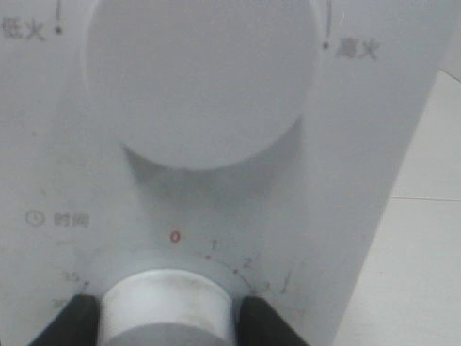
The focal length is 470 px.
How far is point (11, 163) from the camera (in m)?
0.100
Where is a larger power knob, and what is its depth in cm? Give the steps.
Position in the image: (195, 76)
Edges: (88, 85), (309, 85)
Apparent size = 309 - 88 = 221 px
Physical size ≈ 3.4 cm
Depth = focal length × physical size / apparent size = 470 × 3.4 / 221 = 7.2 cm
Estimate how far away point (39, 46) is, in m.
0.087
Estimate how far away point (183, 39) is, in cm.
7.0
